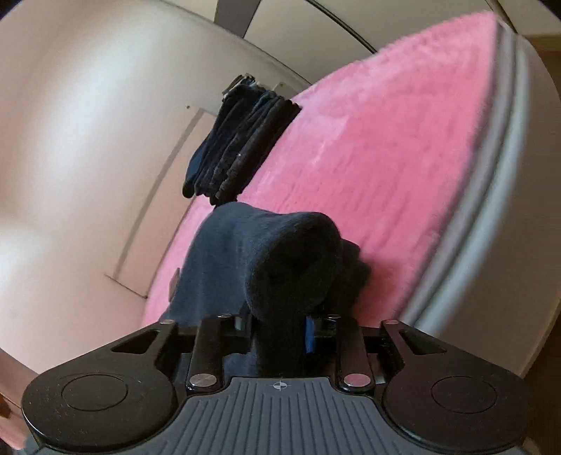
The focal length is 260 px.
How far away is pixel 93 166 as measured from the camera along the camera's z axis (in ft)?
5.274

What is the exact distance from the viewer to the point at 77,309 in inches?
49.95

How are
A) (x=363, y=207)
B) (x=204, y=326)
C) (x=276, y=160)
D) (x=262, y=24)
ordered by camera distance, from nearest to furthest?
(x=204, y=326) → (x=363, y=207) → (x=276, y=160) → (x=262, y=24)

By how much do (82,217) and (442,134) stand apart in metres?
2.209

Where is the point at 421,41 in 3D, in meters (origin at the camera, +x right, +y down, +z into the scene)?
(0.178, -0.251, 0.218)

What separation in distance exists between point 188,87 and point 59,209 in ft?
4.694

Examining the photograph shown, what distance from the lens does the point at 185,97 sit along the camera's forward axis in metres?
1.768

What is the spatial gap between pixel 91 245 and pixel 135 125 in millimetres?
992

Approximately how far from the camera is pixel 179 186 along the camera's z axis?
1791 millimetres

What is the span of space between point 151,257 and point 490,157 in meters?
2.012

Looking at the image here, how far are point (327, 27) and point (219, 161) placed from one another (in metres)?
1.346

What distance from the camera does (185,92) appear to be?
5.785 ft

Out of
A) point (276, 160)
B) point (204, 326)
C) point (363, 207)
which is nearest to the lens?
point (204, 326)

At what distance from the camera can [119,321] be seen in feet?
4.748

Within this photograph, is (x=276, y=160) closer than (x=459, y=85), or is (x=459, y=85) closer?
(x=459, y=85)

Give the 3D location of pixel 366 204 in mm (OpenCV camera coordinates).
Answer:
(68, -29, 195)

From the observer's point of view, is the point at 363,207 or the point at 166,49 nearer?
the point at 363,207

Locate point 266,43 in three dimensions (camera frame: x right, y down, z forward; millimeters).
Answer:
(-95, -1573, 1652)

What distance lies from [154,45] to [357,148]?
7.747 feet

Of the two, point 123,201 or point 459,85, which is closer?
point 459,85

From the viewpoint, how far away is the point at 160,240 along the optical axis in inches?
71.11

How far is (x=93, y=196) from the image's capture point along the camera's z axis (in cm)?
163.8

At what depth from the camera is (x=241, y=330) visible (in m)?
0.093
